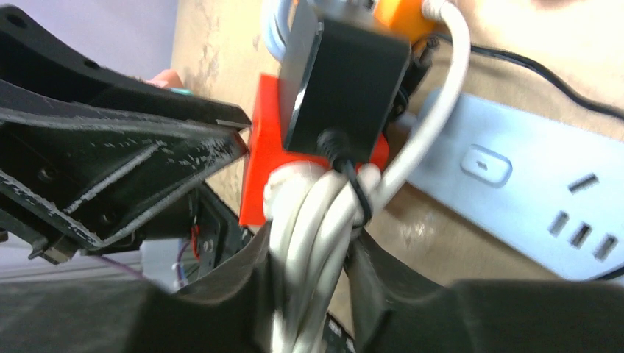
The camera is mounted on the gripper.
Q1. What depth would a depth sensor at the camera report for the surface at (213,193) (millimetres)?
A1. 392 millimeters

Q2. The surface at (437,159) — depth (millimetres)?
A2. 154 millimeters

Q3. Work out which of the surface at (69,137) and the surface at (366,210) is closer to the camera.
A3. the surface at (366,210)

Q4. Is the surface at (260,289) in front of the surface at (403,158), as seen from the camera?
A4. yes

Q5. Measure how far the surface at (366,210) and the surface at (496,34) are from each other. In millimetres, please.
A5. 106 millimeters

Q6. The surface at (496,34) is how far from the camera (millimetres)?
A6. 142 millimeters

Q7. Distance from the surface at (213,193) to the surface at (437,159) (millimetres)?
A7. 303 millimeters

